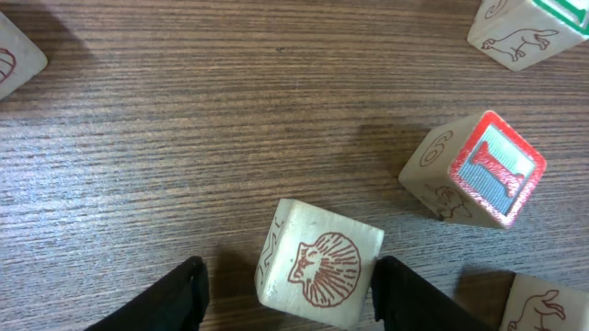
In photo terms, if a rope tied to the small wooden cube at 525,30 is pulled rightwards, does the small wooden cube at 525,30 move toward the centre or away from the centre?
away from the centre
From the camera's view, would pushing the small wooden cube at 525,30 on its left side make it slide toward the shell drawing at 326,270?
no
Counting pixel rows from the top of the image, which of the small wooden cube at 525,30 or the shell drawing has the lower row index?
the small wooden cube
